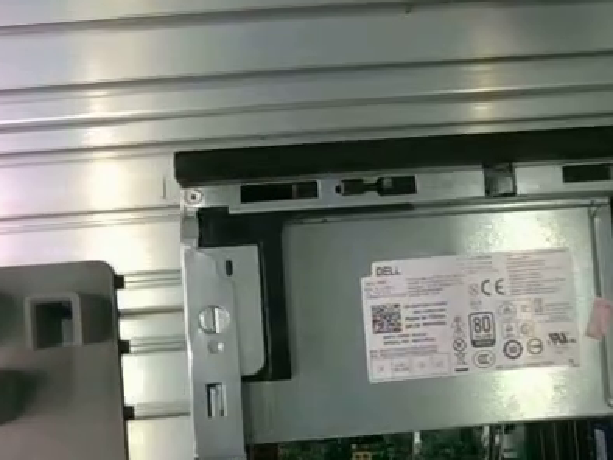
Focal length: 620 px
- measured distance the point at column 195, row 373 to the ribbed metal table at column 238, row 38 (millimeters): 256
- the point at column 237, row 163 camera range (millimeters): 209
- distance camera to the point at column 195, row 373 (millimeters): 199
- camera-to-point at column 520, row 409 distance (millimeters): 221
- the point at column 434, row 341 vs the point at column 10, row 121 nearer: point at column 434, row 341
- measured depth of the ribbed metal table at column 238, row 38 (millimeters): 392
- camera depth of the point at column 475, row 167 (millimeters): 219
